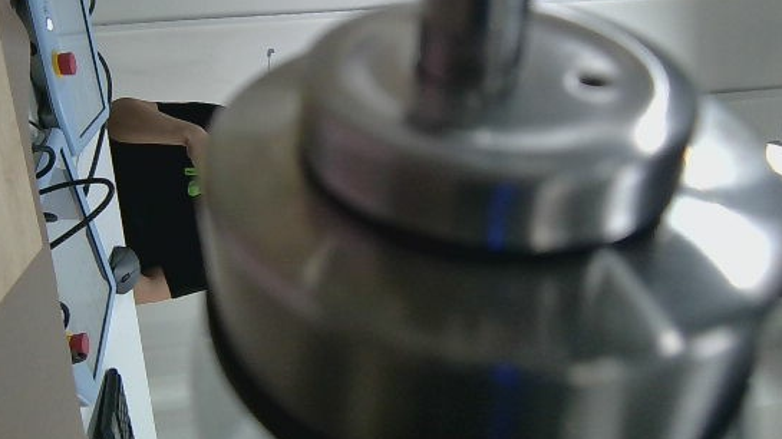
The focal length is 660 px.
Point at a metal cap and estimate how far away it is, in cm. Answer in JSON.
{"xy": [568, 162], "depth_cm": 15.1}
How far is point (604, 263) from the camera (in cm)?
15.3
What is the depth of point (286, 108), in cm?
18.6
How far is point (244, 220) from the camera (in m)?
0.159
